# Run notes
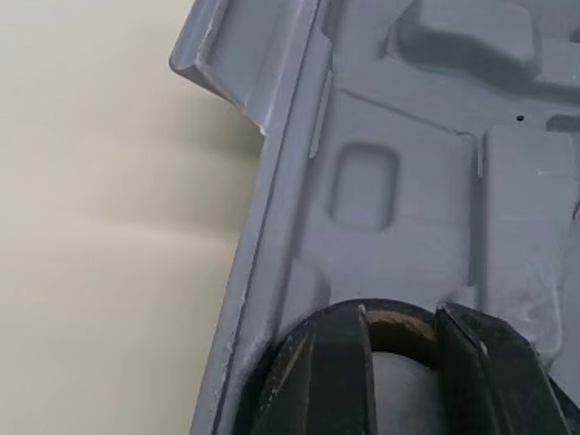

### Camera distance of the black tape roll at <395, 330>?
9.8 centimetres

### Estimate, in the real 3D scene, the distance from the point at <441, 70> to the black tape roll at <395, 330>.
7.5 centimetres

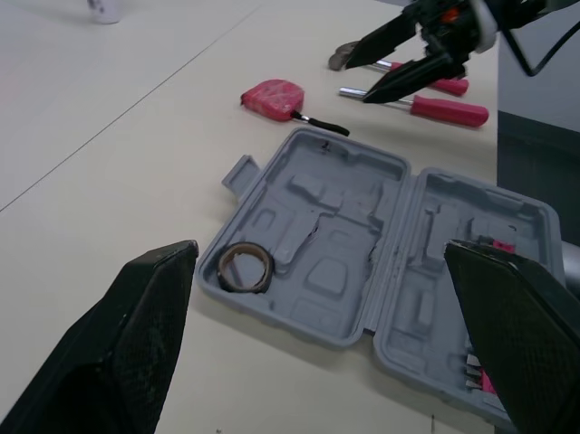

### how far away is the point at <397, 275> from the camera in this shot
25.1 centimetres

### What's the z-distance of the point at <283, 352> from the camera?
23.2 centimetres

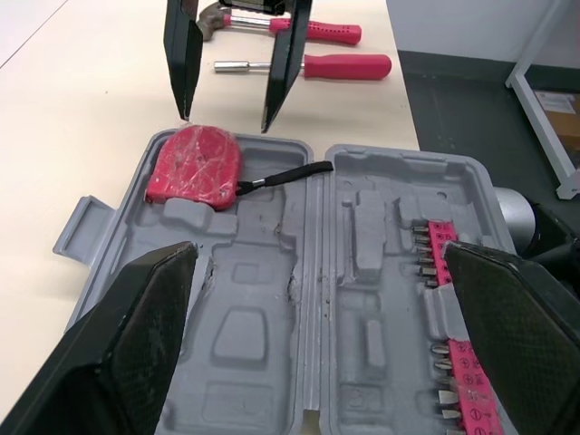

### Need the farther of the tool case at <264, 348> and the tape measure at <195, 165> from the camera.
the tape measure

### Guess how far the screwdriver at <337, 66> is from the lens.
34.8 centimetres

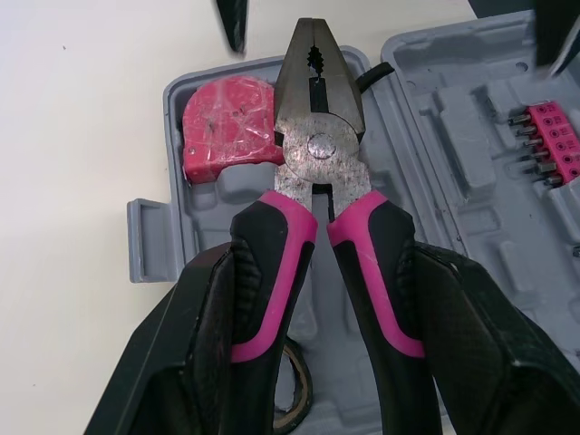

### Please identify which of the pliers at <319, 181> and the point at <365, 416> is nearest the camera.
the pliers at <319, 181>

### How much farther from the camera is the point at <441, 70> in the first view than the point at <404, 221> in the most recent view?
6.0 centimetres

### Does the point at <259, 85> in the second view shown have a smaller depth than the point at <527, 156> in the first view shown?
no

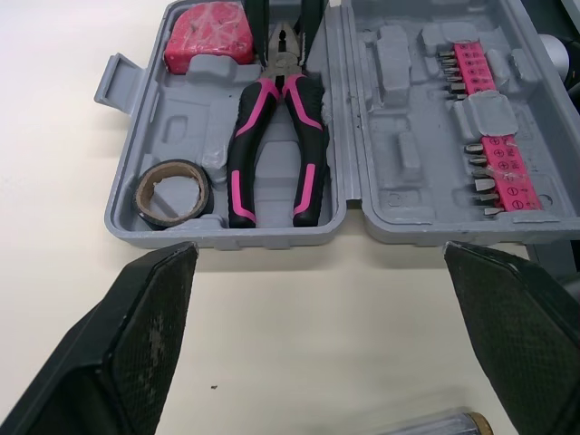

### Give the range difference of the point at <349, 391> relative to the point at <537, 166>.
-3.6 centimetres

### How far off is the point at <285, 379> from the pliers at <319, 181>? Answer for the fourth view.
10.1 centimetres

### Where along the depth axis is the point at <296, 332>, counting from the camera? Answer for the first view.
9.7 centimetres

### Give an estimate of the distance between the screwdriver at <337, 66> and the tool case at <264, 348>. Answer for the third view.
27.6 centimetres

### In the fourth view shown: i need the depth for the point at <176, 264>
16.6 centimetres

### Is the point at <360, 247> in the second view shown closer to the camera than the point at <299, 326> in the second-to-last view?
no

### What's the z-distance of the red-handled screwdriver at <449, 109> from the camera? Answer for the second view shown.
40.9 centimetres

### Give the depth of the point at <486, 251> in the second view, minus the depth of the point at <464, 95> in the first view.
-5.8 centimetres

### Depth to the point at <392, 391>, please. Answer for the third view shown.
18.1 centimetres

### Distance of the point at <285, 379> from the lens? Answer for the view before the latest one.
15.9 centimetres

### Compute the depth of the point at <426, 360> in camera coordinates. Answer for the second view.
22.6 centimetres

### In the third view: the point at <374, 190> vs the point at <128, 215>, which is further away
the point at <374, 190>

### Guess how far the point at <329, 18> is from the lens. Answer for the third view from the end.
42.7 centimetres

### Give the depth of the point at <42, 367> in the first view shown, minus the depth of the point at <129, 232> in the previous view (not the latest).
-3.9 centimetres

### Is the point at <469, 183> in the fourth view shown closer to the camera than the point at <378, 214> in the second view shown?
yes

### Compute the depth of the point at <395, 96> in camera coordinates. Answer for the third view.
34.7 centimetres

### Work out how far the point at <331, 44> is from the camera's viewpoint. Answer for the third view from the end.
39.8 centimetres

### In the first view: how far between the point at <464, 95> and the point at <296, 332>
7.7 centimetres

